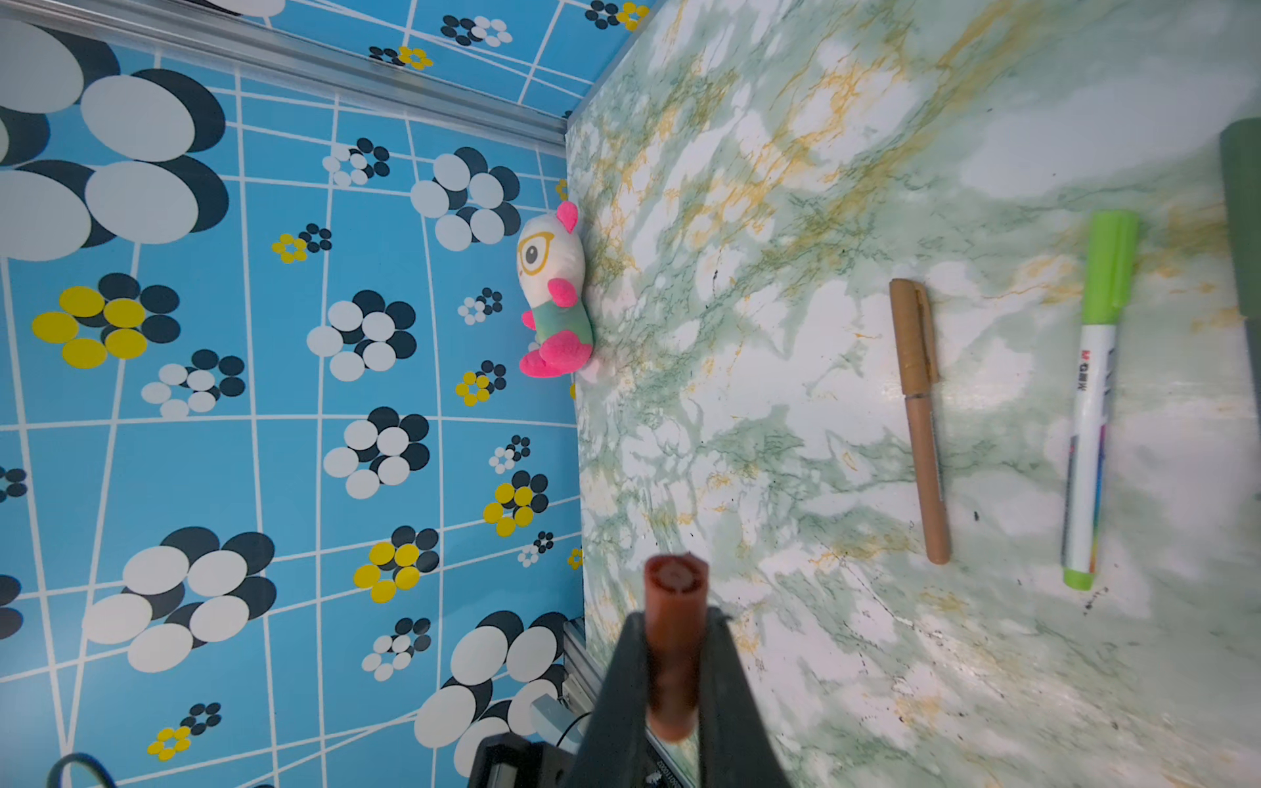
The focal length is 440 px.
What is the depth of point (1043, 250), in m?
0.19
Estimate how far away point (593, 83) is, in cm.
57.5
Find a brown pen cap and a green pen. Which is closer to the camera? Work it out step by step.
Brown pen cap: pixel (913, 313), depth ≈ 22.6 cm
Green pen: pixel (1114, 225), depth ≈ 16.3 cm
Compare the depths: 16.3 < 22.6
Closer: green pen
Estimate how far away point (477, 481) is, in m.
0.64
